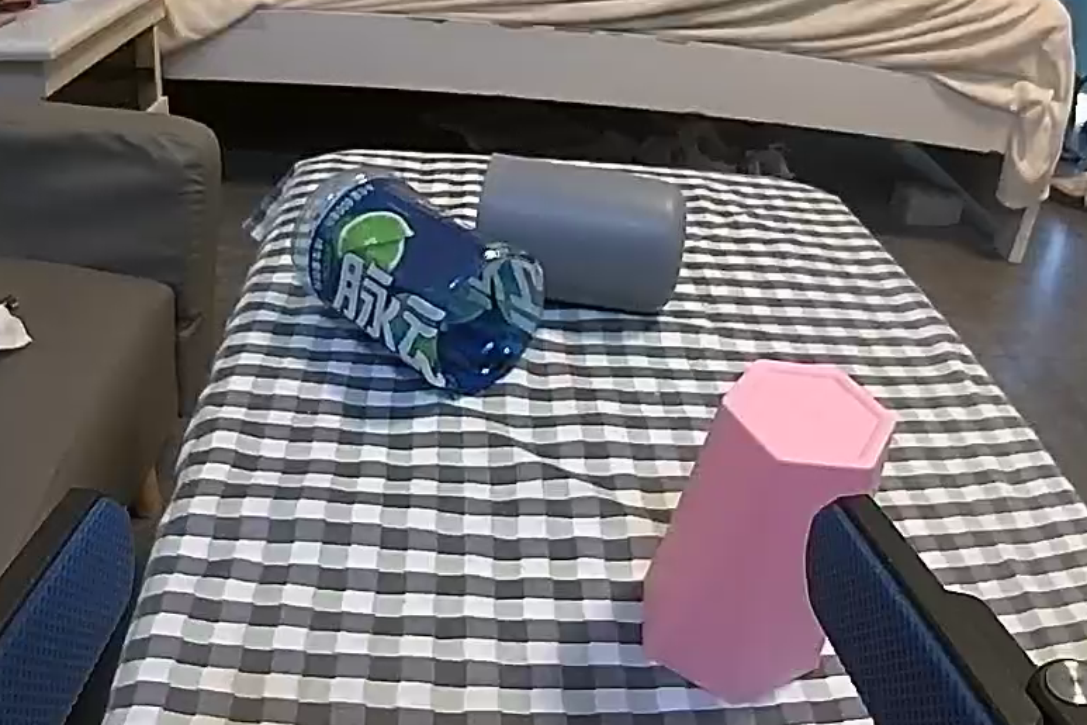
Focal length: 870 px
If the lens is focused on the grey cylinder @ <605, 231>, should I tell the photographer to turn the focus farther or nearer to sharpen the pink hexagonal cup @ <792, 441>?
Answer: nearer
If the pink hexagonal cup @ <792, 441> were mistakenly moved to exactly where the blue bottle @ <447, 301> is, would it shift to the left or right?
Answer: left
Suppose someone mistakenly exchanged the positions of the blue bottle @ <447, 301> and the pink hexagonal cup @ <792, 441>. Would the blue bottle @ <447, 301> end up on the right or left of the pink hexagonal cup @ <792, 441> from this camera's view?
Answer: right
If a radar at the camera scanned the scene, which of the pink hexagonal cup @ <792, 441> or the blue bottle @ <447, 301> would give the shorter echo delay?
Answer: the pink hexagonal cup
